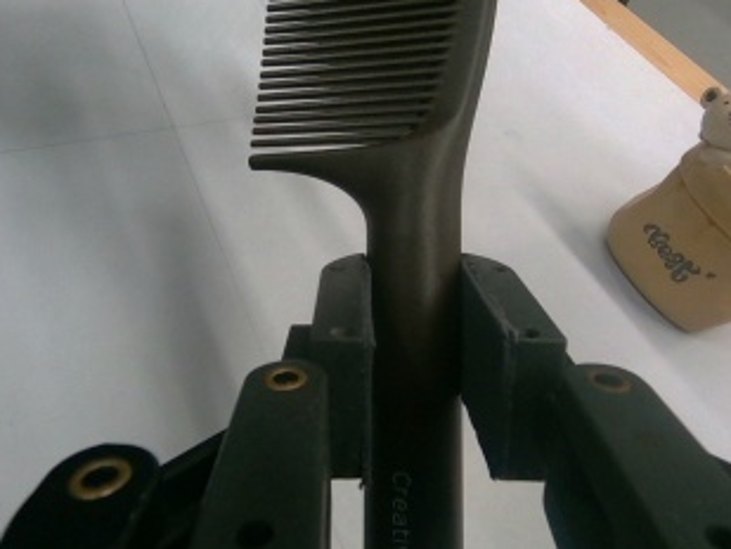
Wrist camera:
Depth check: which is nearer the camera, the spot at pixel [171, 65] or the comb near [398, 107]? The comb near [398, 107].
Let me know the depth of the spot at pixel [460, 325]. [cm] About 9.0 centimeters.
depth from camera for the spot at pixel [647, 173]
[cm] About 34.0 centimeters.
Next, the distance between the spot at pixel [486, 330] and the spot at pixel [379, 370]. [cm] About 2.0 centimeters.
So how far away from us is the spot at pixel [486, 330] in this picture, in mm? About 79 millimeters.
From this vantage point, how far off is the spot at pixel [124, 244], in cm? About 23.4 centimeters.
